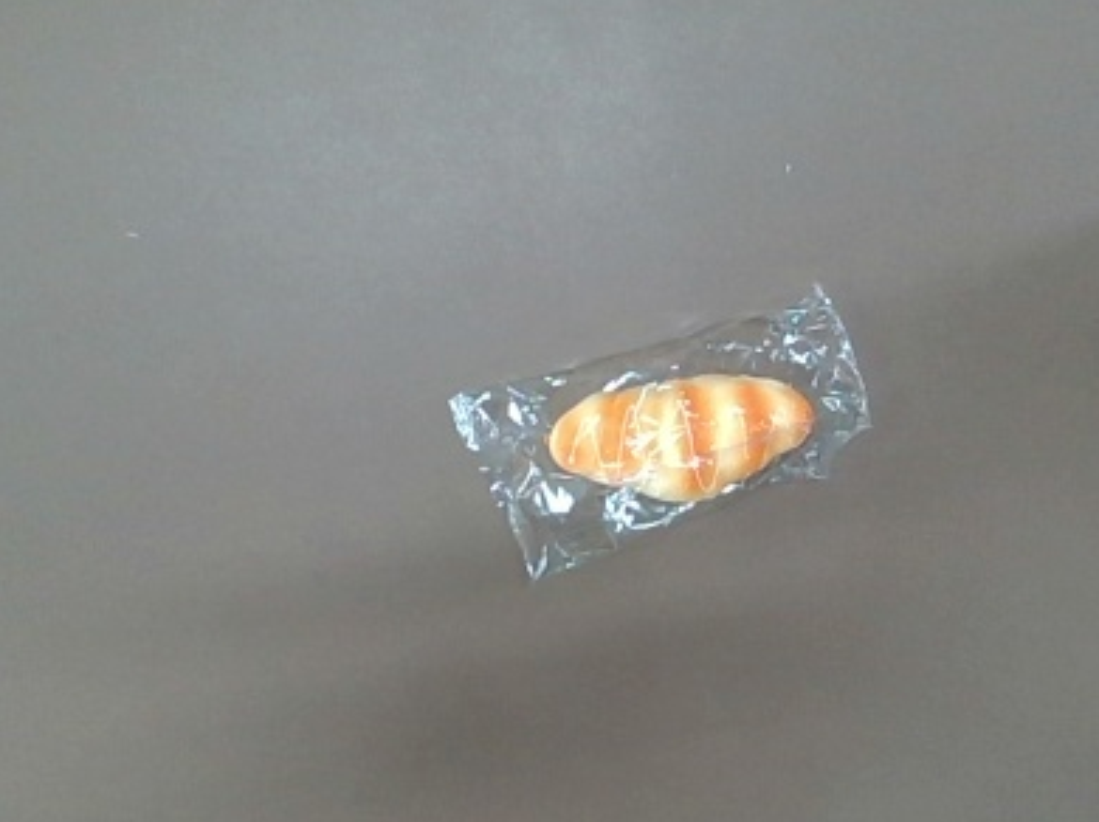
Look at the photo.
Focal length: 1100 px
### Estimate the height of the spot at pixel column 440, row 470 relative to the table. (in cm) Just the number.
0.0

